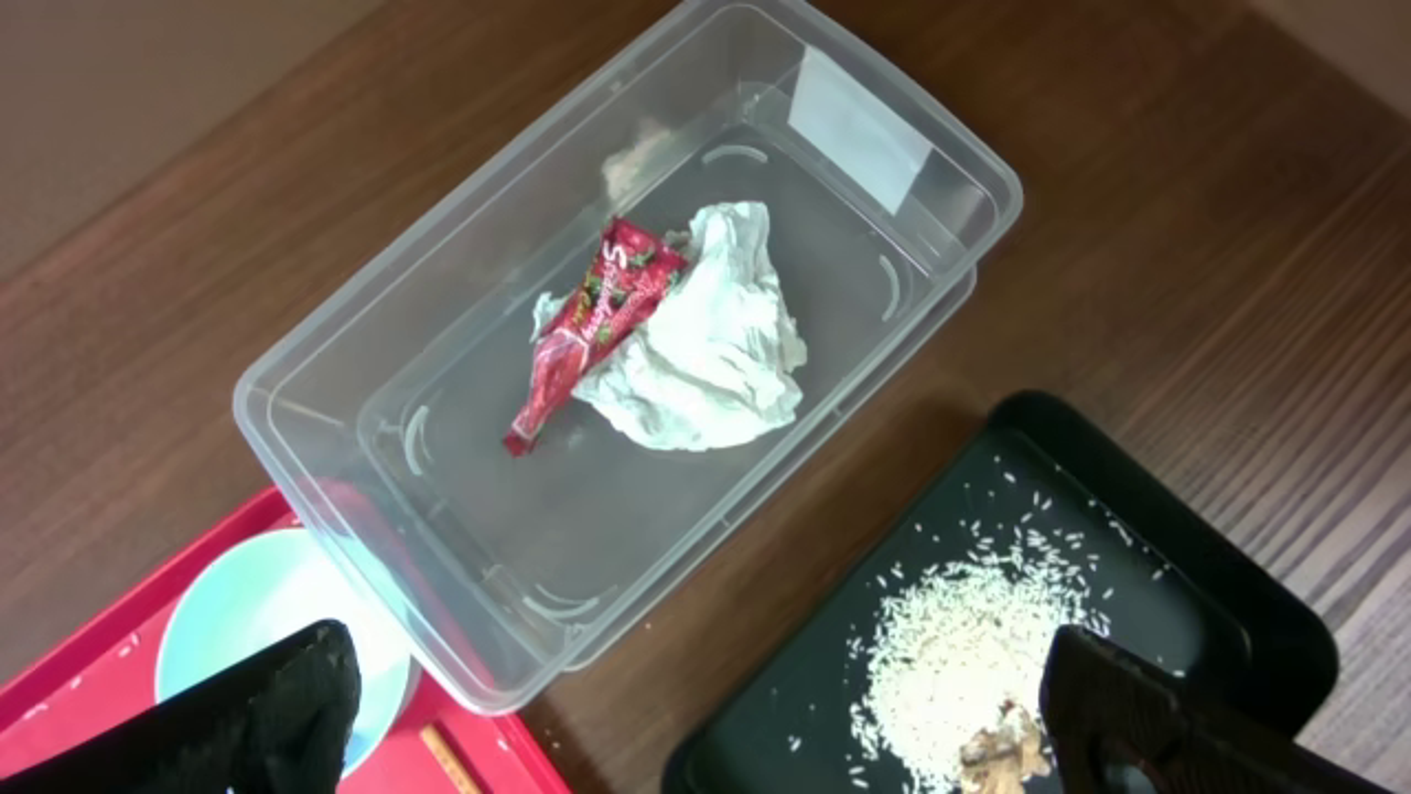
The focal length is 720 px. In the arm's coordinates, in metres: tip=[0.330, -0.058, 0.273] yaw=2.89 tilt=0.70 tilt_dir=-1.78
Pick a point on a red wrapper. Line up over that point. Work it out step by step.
Red wrapper: pixel (633, 272)
Going straight down, the gripper lands at: (717, 611)
Gap right in the picture ≈ -0.045 m
Gap up in the picture ≈ 0.173 m
Picture right, in the arm's axes = (cos(yaw), sin(yaw)) = (cos(2.89), sin(2.89)) = (-0.969, 0.249)
Picture up, in the arm's axes = (-sin(yaw), cos(yaw)) = (-0.249, -0.969)
Move = gap right · picture right + gap up · picture up = -0.045 · (-0.969, 0.249) + 0.173 · (-0.249, -0.969) = (0.001, -0.179) m
Goal = tip + move = (0.330, -0.058) + (0.001, -0.179) = (0.331, -0.237) m
Distance to move = √(0.001² + (-0.179)²) = 0.179 m
Lined up already (within 0.02 m)? 0.179 ≥ 0.02, so no
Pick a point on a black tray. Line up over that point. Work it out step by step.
Black tray: pixel (1213, 620)
Going straight down, the gripper lands at: (717, 611)
Gap right in the picture ≈ 0.253 m
Gap up in the picture ≈ -0.003 m
Picture right, in the arm's axes = (cos(yaw), sin(yaw)) = (cos(2.89), sin(2.89)) = (-0.969, 0.249)
Picture up, in the arm's axes = (-sin(yaw), cos(yaw)) = (-0.249, -0.969)
Move = gap right · picture right + gap up · picture up = 0.253 · (-0.969, 0.249) + (-0.003) · (-0.249, -0.969) = (-0.244, 0.066) m
Goal = tip + move = (0.330, -0.058) + (-0.244, 0.066) = (0.086, 0.008) m
Distance to move = √((-0.244)² + 0.066²) = 0.253 m
Lined up already (within 0.02 m)? 0.253 ≥ 0.02, so no
